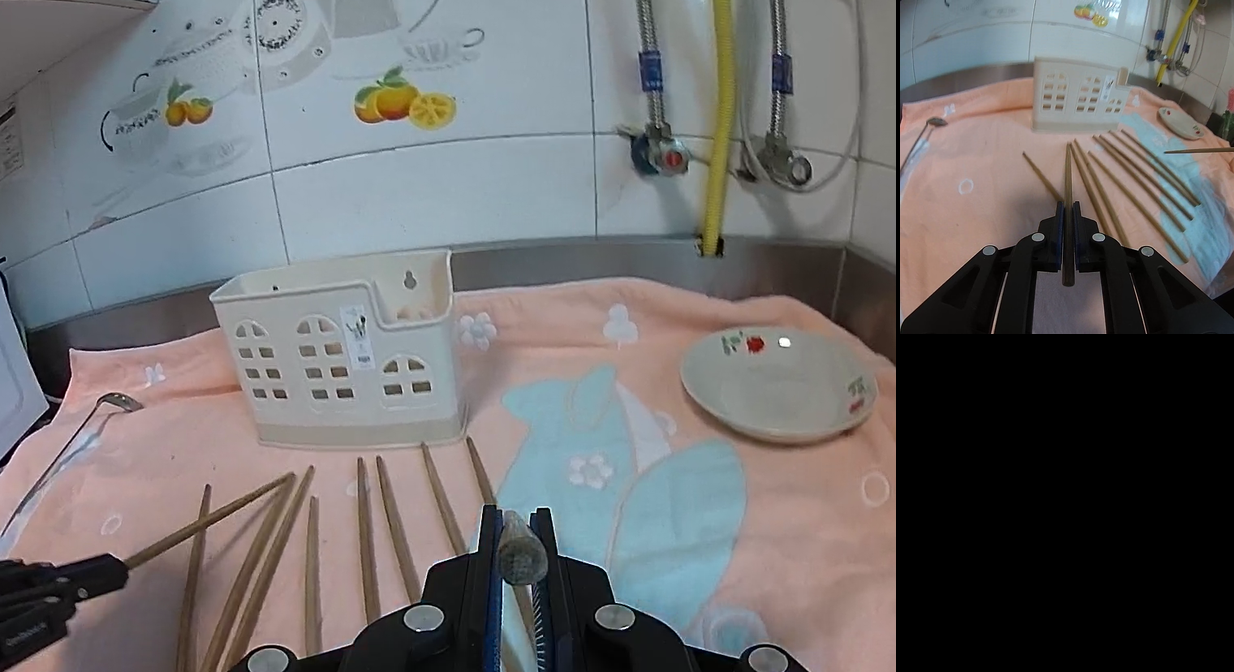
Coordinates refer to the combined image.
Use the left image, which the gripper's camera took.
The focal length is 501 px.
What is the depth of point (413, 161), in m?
0.447
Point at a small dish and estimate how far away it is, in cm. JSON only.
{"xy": [778, 390], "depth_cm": 41.5}
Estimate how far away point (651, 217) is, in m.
0.483
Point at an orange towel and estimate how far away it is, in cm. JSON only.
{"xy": [875, 578], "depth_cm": 22.9}
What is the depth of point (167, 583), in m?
0.273
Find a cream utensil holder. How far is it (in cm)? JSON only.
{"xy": [341, 355], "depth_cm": 35.7}
